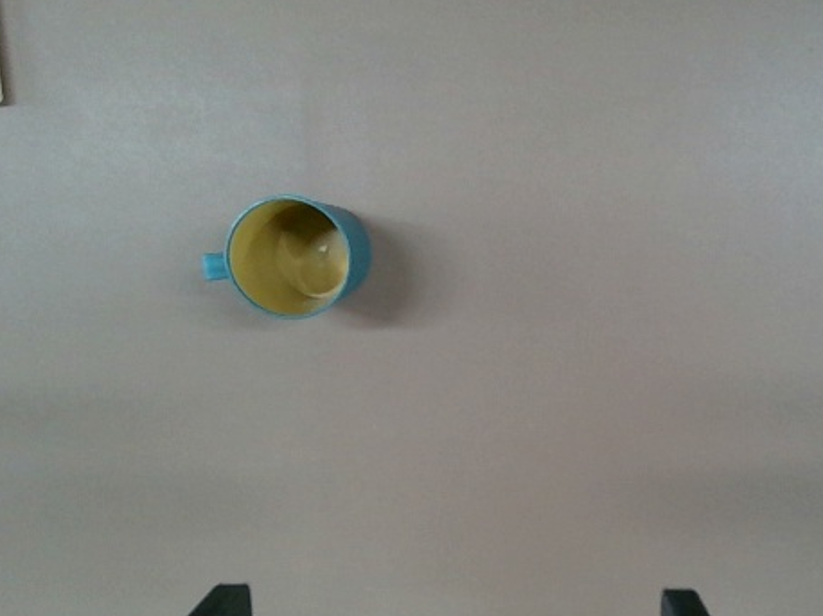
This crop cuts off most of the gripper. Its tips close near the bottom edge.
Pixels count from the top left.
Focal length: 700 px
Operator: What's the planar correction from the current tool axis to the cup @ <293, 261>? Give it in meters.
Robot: left by 0.157 m / up by 0.085 m
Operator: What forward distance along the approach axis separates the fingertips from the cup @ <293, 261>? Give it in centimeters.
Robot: around 40.3 cm
